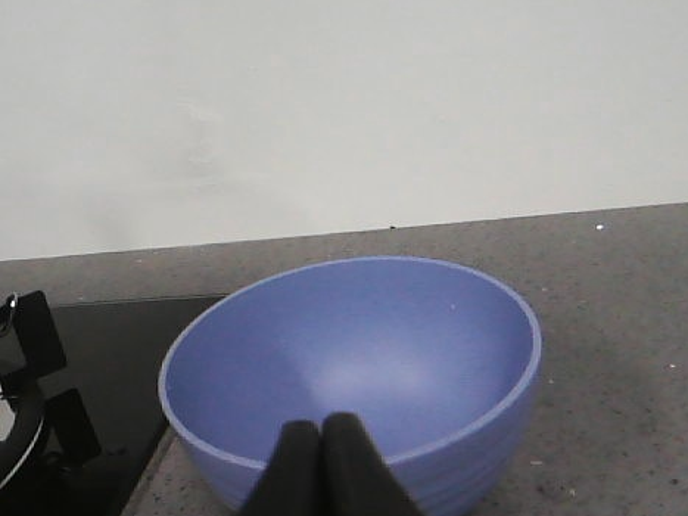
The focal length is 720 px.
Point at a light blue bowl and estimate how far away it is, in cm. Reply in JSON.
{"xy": [417, 345], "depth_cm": 34.1}
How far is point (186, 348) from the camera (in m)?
0.303
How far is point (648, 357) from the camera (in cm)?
36.3
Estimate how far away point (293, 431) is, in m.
0.107
